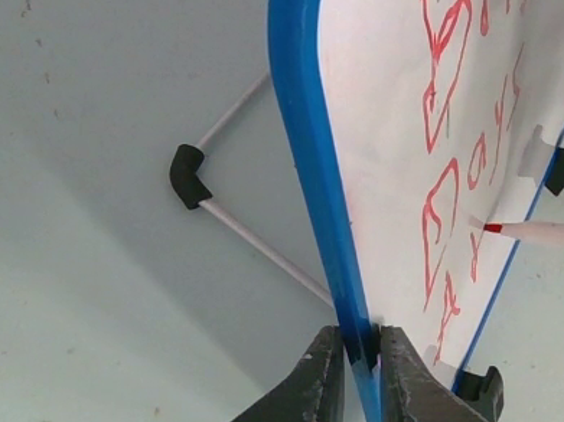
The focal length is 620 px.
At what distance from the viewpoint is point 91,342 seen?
22.8 cm

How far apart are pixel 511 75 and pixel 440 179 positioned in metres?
0.063

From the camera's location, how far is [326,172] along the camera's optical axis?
0.106 metres

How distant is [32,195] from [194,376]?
0.088 m

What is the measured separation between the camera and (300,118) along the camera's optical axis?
9.8 centimetres

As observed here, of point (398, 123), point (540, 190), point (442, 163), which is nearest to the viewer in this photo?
point (398, 123)

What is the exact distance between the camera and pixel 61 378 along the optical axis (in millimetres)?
220

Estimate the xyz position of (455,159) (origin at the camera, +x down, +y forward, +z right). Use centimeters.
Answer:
(-1.5, 17.1, 4.9)

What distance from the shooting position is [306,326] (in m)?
0.260

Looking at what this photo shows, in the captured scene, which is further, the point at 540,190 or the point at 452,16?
the point at 540,190

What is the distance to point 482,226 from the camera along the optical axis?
8.87 inches

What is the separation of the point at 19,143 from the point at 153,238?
5.9 cm

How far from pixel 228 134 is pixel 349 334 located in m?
0.159

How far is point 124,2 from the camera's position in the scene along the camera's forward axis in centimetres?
28.7

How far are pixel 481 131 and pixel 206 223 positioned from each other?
121mm

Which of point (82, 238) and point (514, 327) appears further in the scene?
point (514, 327)

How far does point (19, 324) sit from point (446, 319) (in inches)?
5.79

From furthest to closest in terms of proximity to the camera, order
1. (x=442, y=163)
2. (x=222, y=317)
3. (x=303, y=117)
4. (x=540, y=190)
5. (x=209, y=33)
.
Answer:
(x=540, y=190)
(x=209, y=33)
(x=222, y=317)
(x=442, y=163)
(x=303, y=117)

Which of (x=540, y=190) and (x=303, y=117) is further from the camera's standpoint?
(x=540, y=190)

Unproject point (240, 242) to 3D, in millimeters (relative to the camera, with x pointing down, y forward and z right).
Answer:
(14, 263, -16)

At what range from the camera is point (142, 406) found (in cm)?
22.5

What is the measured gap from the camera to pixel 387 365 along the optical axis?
116 mm

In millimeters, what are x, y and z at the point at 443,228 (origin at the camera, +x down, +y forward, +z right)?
(5, 177, 47)
